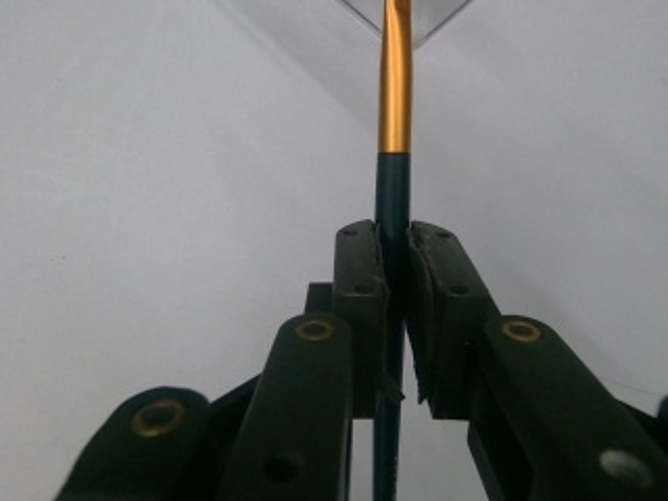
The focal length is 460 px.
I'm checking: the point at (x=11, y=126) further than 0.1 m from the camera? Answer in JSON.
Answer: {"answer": true}
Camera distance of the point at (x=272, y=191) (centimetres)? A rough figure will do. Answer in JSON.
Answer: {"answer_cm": 20}
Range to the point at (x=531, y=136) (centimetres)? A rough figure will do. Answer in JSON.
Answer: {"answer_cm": 19}
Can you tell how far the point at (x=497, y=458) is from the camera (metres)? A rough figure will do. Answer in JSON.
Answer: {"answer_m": 0.06}
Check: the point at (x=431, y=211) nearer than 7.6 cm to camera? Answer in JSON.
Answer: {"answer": false}
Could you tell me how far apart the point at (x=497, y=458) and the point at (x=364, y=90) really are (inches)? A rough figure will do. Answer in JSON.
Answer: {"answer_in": 7}
